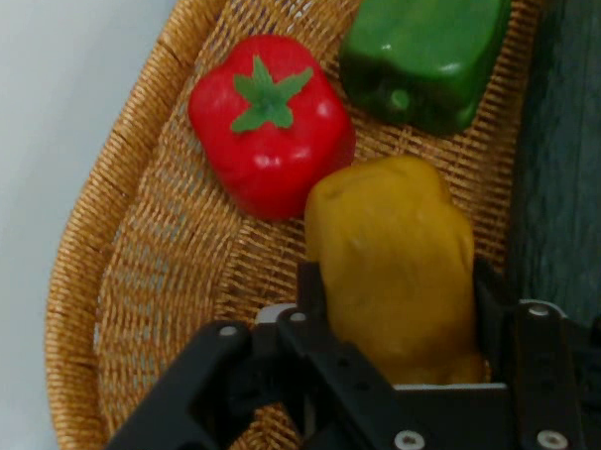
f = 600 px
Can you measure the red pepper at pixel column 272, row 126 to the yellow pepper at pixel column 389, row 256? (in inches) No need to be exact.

about 4 inches

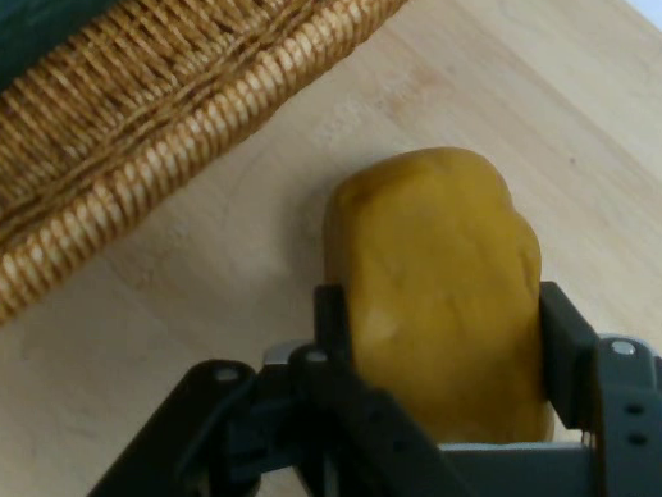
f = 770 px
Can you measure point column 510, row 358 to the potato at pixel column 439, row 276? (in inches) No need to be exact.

about 1 inch

